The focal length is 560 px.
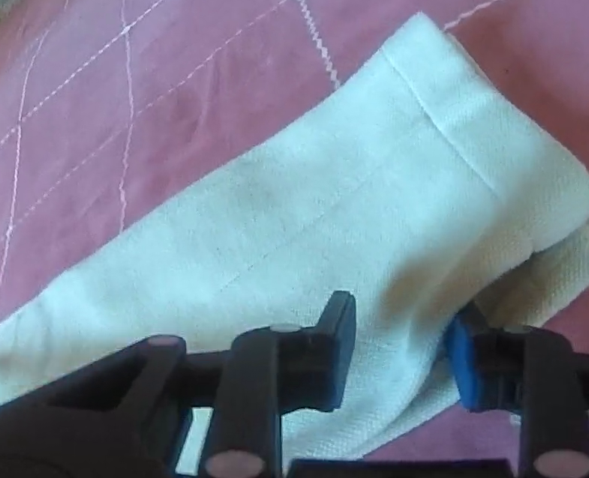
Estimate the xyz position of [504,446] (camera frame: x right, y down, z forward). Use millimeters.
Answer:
(55, 59, 140)

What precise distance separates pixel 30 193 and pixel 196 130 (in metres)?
0.207

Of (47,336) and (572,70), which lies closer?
(572,70)

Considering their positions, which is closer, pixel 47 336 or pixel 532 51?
pixel 532 51

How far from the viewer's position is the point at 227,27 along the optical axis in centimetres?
38.0

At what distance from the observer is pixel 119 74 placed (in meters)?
0.448

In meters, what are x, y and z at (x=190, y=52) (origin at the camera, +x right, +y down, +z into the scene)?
(-0.081, -0.135, 0.396)

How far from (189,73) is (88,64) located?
0.608 feet

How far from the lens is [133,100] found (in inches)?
16.07

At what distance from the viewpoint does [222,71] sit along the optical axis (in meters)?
0.350

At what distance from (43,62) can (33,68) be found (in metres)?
0.026

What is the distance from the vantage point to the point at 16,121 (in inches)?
21.55

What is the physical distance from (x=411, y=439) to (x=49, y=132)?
0.449 metres

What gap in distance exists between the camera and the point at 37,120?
1.678ft

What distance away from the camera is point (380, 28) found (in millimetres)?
277

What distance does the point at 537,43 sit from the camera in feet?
0.677

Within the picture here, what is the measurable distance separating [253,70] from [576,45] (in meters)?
0.194

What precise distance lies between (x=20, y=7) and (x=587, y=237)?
51.99 inches

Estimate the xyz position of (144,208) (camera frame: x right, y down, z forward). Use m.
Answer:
(-0.088, -0.016, 0.319)

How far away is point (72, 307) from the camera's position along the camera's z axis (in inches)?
11.29
